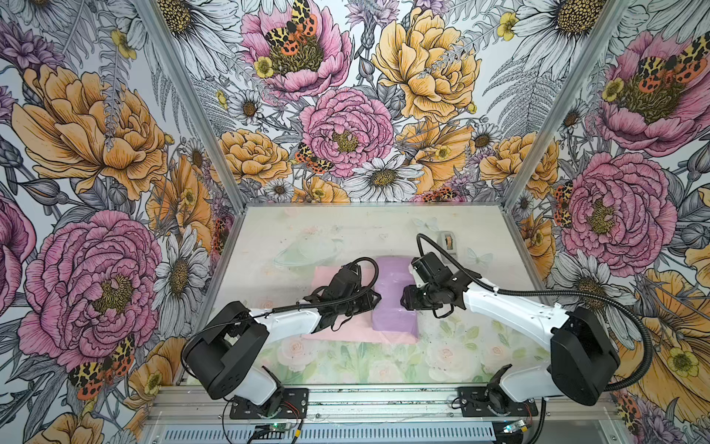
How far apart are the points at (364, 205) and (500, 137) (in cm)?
60.8
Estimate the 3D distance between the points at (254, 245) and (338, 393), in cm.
62.6
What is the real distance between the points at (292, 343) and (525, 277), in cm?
84.3
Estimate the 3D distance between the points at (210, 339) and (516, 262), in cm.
103.8
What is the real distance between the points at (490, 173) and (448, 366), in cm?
78.2
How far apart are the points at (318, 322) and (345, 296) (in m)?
0.102
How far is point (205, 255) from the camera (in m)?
1.011
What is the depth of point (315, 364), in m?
0.821
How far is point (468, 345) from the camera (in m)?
0.851
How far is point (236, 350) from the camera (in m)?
0.444
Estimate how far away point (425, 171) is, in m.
1.167
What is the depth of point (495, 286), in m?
0.569
